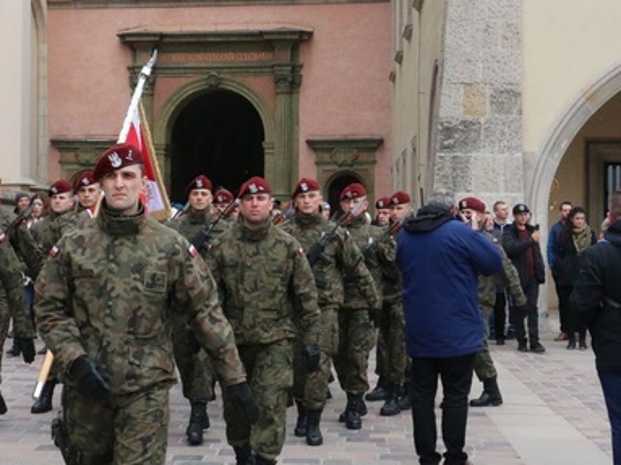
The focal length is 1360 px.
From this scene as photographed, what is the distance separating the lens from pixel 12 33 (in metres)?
29.2

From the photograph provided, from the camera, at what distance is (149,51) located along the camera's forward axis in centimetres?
3160

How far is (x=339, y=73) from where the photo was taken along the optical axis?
103ft

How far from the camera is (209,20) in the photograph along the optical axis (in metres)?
31.5

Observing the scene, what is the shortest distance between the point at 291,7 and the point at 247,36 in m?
1.29

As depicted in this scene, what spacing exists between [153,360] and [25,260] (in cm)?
663

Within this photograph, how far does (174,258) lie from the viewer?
216 inches

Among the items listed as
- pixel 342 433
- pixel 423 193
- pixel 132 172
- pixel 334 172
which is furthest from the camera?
pixel 334 172

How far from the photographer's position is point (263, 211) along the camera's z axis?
843 centimetres

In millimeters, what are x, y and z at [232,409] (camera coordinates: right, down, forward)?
(-460, 1043, 8052)

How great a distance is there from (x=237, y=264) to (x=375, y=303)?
2.31m

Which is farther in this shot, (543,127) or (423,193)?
(423,193)

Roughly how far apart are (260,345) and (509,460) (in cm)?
200

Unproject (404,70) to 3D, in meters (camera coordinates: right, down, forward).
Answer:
(1.83, -3.15, 26.41)

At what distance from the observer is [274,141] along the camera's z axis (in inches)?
1241

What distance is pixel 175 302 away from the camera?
5.56 metres

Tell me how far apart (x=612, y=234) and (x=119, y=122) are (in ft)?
82.3

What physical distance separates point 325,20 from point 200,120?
6477 millimetres

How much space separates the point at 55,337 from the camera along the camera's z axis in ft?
17.6

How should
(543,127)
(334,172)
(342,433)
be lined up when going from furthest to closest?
1. (334,172)
2. (543,127)
3. (342,433)

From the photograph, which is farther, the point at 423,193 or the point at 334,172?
the point at 334,172

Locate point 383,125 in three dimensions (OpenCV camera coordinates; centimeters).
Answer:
(168, -247, 3141)
